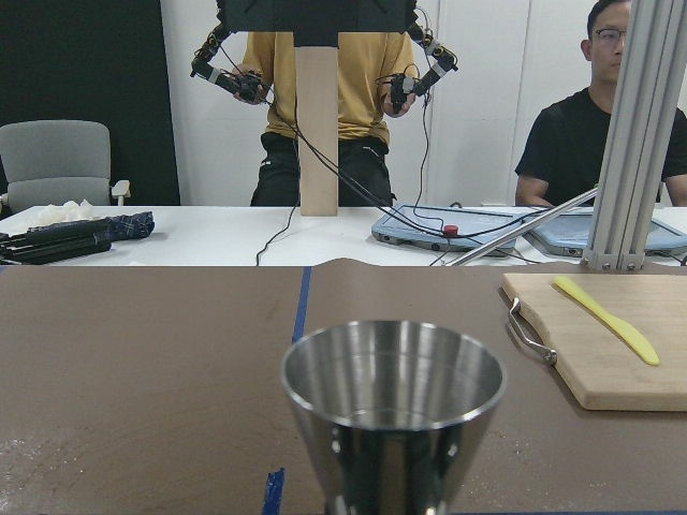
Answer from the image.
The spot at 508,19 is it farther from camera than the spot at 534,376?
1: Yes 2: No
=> 1
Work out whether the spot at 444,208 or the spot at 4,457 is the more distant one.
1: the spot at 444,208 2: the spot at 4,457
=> 1
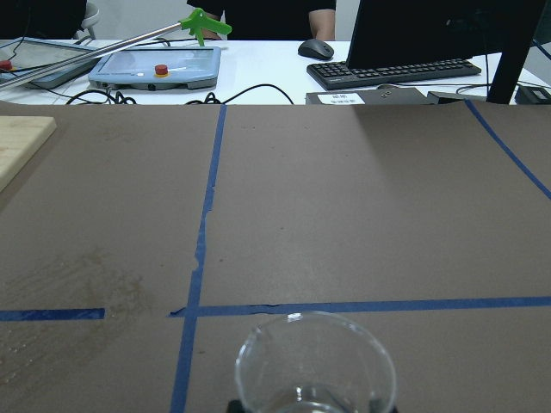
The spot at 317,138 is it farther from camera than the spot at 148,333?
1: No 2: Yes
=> 2
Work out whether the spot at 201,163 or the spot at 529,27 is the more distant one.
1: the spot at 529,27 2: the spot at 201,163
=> 1
